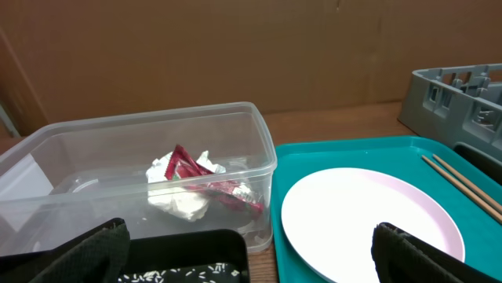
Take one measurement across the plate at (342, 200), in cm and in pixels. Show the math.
True size ≈ 18.3 cm
Edge pixels: (282, 225), (456, 225)
Size in pixels = 456 - 282 = 174 px
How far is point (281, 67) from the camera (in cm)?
57.5
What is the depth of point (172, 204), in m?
0.247
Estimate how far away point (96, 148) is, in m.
0.396
